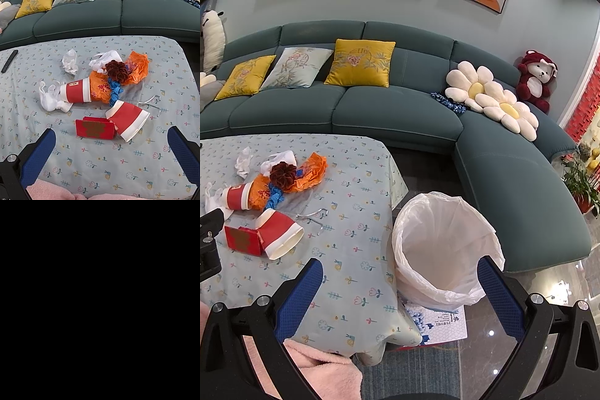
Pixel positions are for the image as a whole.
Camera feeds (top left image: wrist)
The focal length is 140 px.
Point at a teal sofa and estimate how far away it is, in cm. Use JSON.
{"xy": [121, 17], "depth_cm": 85.2}
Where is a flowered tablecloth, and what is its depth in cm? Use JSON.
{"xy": [3, 121], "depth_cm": 36.7}
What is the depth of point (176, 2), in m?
0.87
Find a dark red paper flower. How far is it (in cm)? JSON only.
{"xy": [117, 71], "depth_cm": 37.3}
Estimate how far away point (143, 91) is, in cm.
39.3
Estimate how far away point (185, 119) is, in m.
0.33
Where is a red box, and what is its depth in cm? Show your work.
Pixel: (95, 129)
Endpoints: (75, 126), (115, 129)
Apparent size = √((115 − 75)² + (129 − 126)²) = 40 px
Real size ≈ 9.3 cm
Depth = focal length × real size / apparent size = 140 × 9.3 / 40 = 32.5 cm
